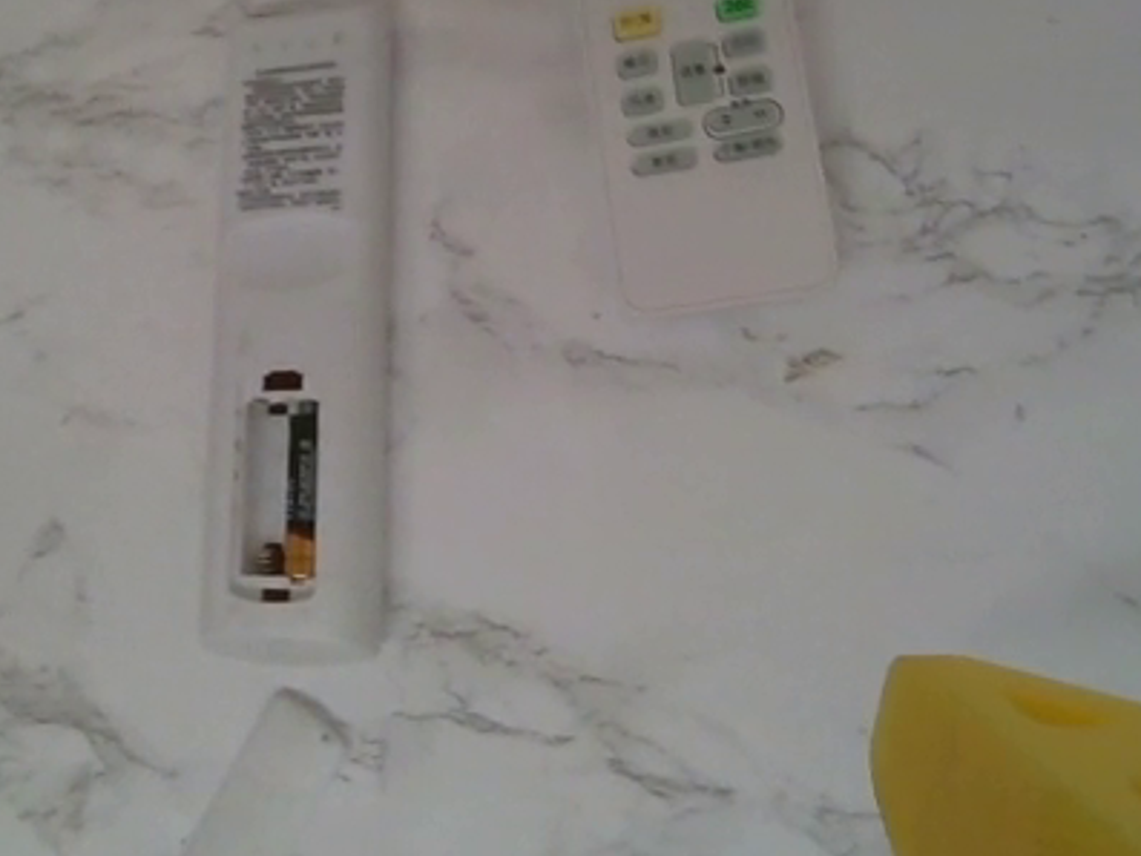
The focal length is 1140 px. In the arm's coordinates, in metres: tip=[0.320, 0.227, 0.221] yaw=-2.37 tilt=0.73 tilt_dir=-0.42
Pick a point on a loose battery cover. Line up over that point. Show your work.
Loose battery cover: at (251, 797)
Going straight down, the gripper lands at: (676, 607)
Error right in the picture ≈ -0.116 m
Error up in the picture ≈ -0.052 m
Picture right, in the arm's axes = (cos(yaw), sin(yaw)) = (cos(-2.37), sin(-2.37)) = (-0.717, -0.697)
Picture up, in the arm's axes = (-sin(yaw), cos(yaw)) = (0.697, -0.717)
Move = error right * picture right + error up * picture up = -0.116 * (-0.717, -0.697) + (-0.052) * (0.697, -0.717) = (0.047, 0.118) m
Target = tip + move = (0.320, 0.227) + (0.047, 0.118) = (0.367, 0.345) m
Distance to move = sqrt(0.047^2 + 0.118^2) = 0.127 m
Lined up before moving (within 0.02 m)? 0.127 >= 0.02, so no
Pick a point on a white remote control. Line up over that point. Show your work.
White remote control: at (297, 234)
Going straight down, the gripper lands at: (676, 607)
Error right in the picture ≈ -0.095 m
Error up in the picture ≈ 0.098 m
Picture right, in the arm's axes = (cos(yaw), sin(yaw)) = (cos(-2.37), sin(-2.37)) = (-0.717, -0.697)
Picture up, in the arm's axes = (-sin(yaw), cos(yaw)) = (0.697, -0.717)
Move = error right * picture right + error up * picture up = -0.095 * (-0.717, -0.697) + 0.098 * (0.697, -0.717) = (0.136, -0.004) m
Target = tip + move = (0.320, 0.227) + (0.136, -0.004) = (0.456, 0.223) m
Distance to move = sqrt(0.136^2 + (-0.004)^2) = 0.136 m
Lined up before moving (within 0.02 m)? 0.136 >= 0.02, so no
